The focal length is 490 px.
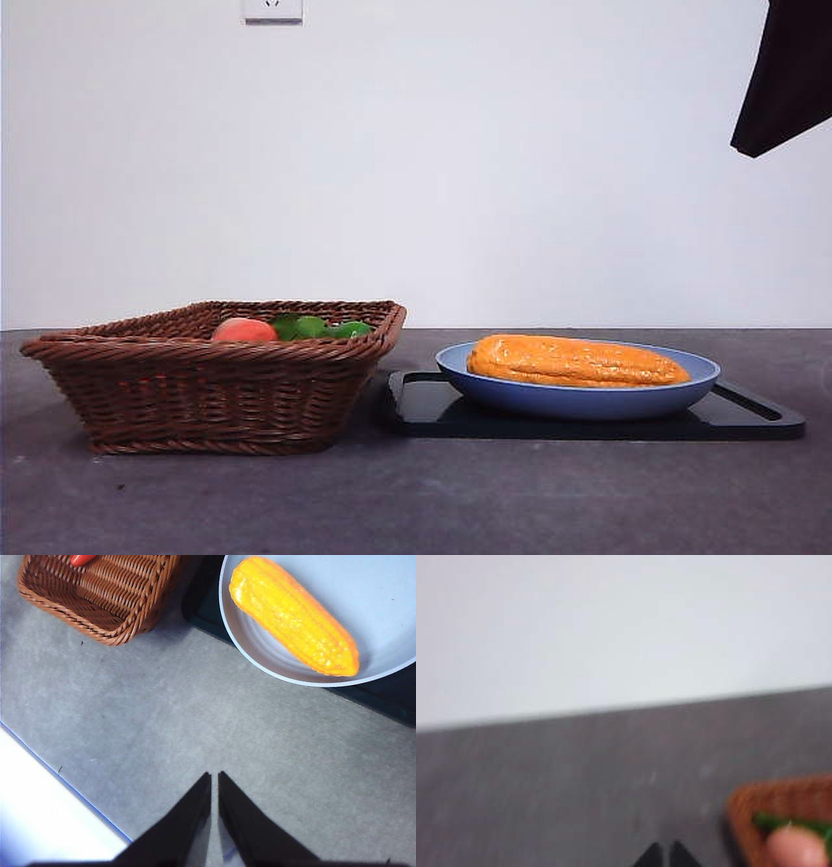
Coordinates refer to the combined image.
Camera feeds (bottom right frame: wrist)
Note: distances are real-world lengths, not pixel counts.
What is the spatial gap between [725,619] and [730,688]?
0.109 m

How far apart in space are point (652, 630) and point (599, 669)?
9.6cm

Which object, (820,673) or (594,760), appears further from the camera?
(820,673)

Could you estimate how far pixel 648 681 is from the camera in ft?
2.447

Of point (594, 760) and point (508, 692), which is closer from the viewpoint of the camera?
point (594, 760)

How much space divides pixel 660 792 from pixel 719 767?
0.088 meters

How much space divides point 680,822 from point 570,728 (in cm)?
27.3

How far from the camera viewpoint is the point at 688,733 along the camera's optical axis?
68.8 centimetres

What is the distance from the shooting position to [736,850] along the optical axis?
469 millimetres

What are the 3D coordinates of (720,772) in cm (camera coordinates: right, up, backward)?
(11.9, -7.6, -59.3)

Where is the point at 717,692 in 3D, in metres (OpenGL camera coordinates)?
(0.147, 0.030, -0.761)

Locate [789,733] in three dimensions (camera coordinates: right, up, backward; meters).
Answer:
(0.231, -0.030, -0.666)

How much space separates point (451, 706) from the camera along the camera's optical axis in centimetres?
74.1

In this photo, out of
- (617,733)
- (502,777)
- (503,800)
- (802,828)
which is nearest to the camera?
(802,828)

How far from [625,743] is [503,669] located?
0.208 meters

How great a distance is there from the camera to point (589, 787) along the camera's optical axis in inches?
23.20

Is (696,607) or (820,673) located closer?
(696,607)

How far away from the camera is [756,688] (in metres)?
0.765

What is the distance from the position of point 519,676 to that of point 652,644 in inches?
7.78

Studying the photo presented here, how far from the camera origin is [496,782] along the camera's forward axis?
61.6cm

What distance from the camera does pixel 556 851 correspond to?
0.495 metres

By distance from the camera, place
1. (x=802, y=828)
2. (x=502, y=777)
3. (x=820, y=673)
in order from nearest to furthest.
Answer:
(x=802, y=828) → (x=502, y=777) → (x=820, y=673)

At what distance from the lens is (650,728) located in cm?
71.1
